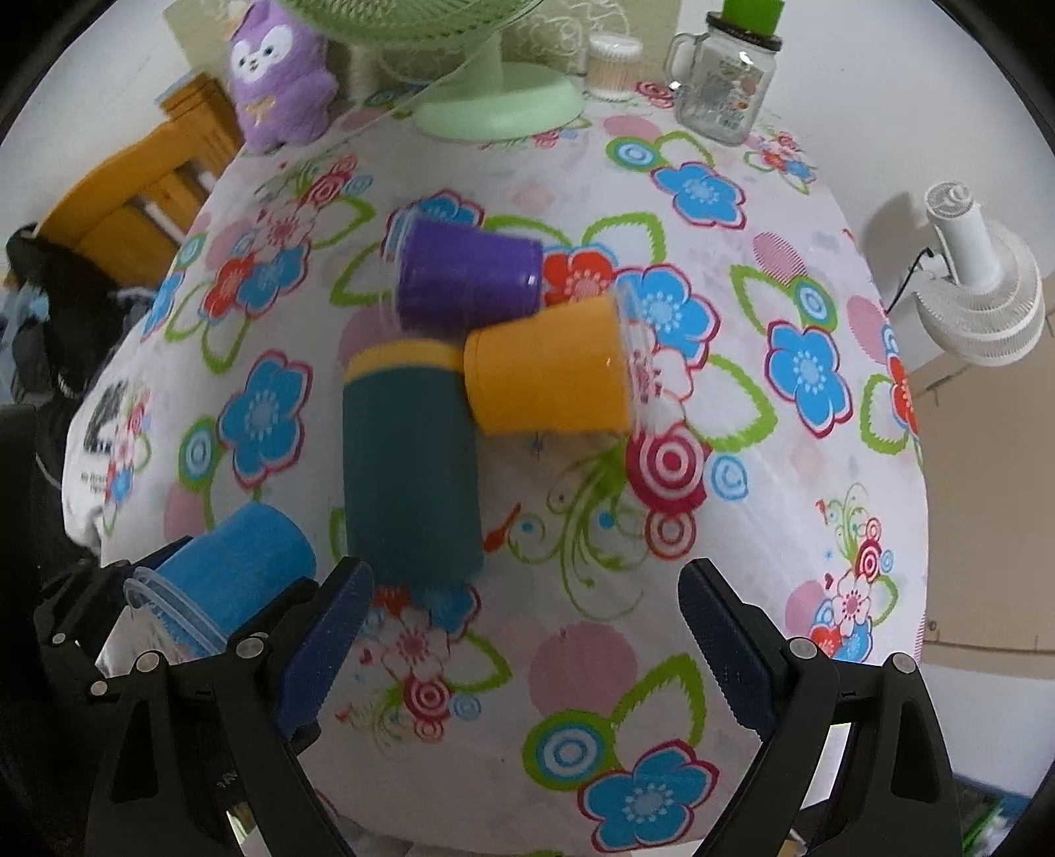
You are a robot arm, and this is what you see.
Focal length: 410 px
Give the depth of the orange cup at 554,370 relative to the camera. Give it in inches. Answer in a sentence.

Relative to the camera, the orange cup at 554,370 sits at a depth of 6.6in.

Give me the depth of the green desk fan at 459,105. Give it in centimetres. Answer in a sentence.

Relative to the camera, the green desk fan at 459,105 sits at a depth of 28.1cm.

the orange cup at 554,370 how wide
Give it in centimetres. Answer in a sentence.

The width of the orange cup at 554,370 is 7.3cm.

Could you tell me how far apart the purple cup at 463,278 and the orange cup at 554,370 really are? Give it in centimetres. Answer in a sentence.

A string stretched from the purple cup at 463,278 to the orange cup at 554,370 would measure 6.9cm.

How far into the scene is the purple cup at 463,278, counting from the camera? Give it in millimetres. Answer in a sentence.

In camera coordinates, the purple cup at 463,278 has a depth of 187mm.

